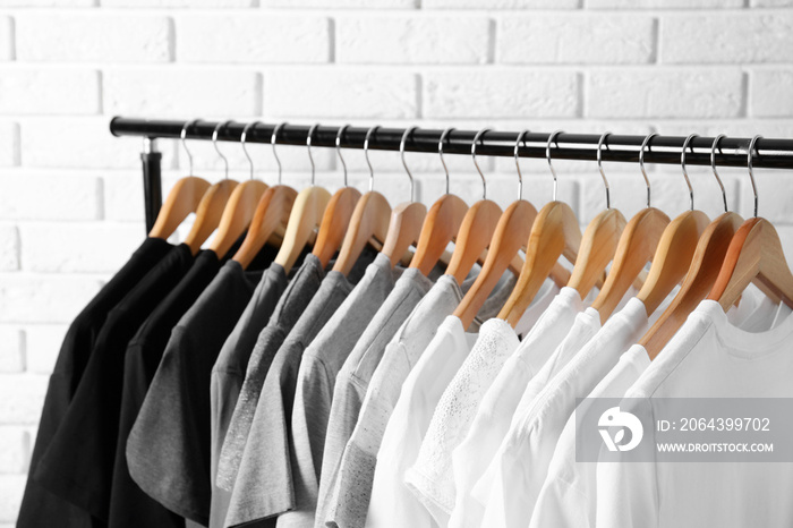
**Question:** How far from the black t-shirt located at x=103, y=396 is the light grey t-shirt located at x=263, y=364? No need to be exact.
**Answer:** Approx. 0.2 metres

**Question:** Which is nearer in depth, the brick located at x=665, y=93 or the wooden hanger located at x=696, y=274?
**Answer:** The wooden hanger

